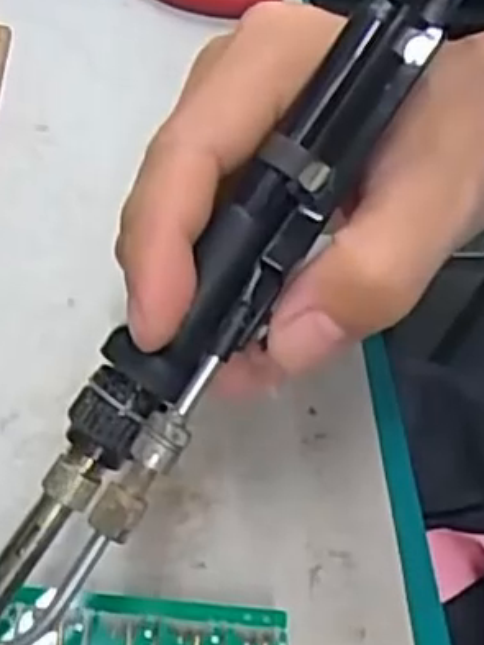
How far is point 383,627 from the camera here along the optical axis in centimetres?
27.0

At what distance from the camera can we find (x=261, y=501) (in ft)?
0.926

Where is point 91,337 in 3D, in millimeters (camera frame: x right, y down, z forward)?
(-46, 4, 296)

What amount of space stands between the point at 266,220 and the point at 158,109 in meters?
0.143

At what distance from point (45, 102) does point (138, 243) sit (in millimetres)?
151

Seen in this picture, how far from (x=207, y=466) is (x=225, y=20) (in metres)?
0.188

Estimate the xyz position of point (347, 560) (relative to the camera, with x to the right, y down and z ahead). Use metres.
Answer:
(0.029, 0.066, 0.278)

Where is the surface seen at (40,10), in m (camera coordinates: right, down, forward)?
(-0.078, -0.121, 0.365)

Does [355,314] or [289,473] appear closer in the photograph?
[355,314]

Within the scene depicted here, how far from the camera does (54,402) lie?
284mm

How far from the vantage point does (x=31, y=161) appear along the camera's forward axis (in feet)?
1.085

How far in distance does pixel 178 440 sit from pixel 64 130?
0.544 ft

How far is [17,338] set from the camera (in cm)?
29.4

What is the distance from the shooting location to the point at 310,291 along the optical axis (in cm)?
21.9

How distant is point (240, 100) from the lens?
225mm

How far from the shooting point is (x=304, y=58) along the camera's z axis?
0.227 metres

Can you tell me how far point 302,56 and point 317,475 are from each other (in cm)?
12.5

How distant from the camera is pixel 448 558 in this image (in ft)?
1.571

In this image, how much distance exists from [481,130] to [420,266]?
4.9 centimetres
